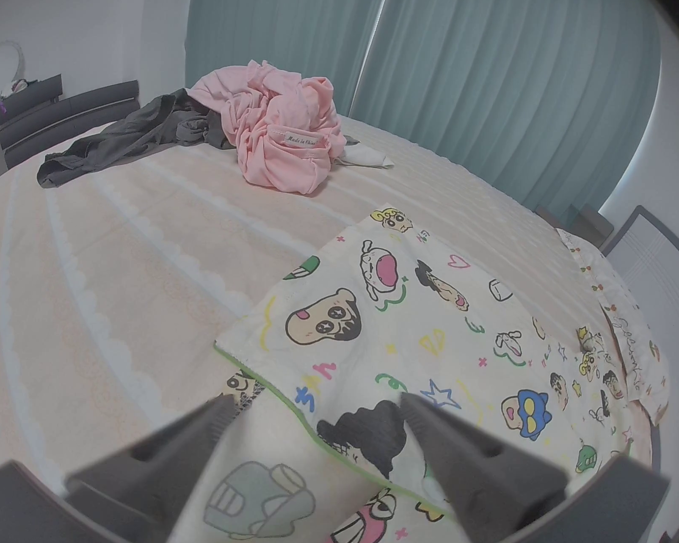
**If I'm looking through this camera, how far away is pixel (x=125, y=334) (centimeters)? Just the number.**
9.3

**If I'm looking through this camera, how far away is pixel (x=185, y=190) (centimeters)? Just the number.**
21.2

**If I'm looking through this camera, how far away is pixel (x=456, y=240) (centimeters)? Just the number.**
29.7

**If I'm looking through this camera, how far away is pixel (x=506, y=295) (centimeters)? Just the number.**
18.9

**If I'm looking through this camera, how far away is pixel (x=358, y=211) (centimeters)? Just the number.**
26.7

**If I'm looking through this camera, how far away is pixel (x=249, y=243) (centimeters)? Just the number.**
17.6

